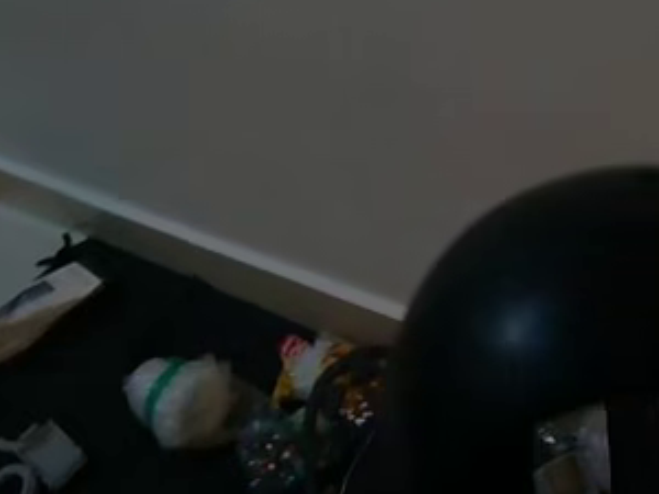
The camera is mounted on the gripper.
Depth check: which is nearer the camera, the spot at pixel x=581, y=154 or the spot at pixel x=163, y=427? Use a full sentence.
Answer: Between the spot at pixel x=581, y=154 and the spot at pixel x=163, y=427, the one that comes first in depth is the spot at pixel x=581, y=154.
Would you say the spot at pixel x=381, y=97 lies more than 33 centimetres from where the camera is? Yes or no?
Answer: Yes.
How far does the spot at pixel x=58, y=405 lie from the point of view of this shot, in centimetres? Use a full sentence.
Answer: Seen from the camera, the spot at pixel x=58, y=405 lies at a depth of 77.4 centimetres.
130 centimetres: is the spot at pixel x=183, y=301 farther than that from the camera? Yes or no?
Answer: No.
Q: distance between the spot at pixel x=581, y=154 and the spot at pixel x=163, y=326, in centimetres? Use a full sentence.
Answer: The straight-line distance between the spot at pixel x=581, y=154 and the spot at pixel x=163, y=326 is 45.5 centimetres.
